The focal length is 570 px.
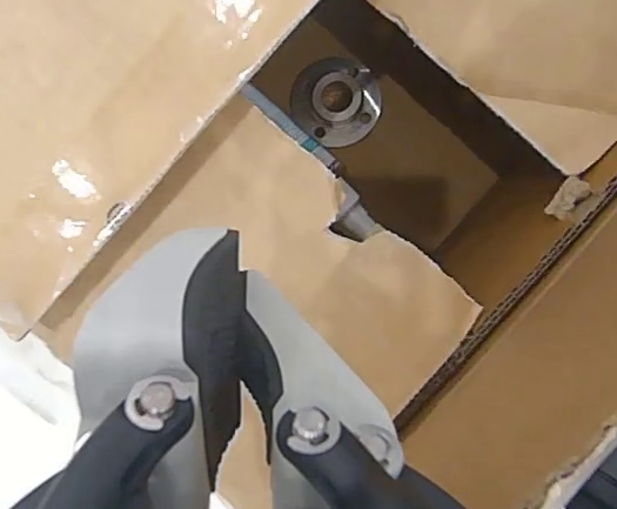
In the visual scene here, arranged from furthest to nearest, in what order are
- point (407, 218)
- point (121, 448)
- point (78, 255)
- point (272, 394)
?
point (407, 218) → point (78, 255) → point (272, 394) → point (121, 448)

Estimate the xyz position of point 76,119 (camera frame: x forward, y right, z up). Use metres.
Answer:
(0.192, -0.081, 0.048)

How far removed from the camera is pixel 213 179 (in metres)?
0.206

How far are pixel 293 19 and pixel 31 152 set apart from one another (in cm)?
10.2

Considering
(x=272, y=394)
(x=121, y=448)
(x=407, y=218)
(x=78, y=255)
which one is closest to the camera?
(x=121, y=448)

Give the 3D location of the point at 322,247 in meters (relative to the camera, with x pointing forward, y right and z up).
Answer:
(0.209, 0.005, 0.002)

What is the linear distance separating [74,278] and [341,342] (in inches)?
3.84

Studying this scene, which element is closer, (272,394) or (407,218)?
(272,394)

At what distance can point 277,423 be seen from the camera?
0.088m

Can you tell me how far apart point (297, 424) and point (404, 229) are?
29.7cm

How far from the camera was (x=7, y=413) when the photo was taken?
0.356 meters

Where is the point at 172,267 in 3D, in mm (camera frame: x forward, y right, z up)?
(101, -25, -2)

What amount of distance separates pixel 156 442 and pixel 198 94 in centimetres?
13.9

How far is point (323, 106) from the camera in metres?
0.357

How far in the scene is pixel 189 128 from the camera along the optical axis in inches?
7.46

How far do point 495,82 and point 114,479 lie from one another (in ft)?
0.700

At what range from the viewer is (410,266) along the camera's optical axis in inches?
8.33

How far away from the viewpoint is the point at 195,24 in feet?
0.640

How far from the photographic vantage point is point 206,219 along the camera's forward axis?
20.6cm

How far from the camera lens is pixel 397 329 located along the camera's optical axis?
8.26 inches

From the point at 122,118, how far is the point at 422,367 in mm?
140

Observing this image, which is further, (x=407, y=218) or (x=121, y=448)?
(x=407, y=218)
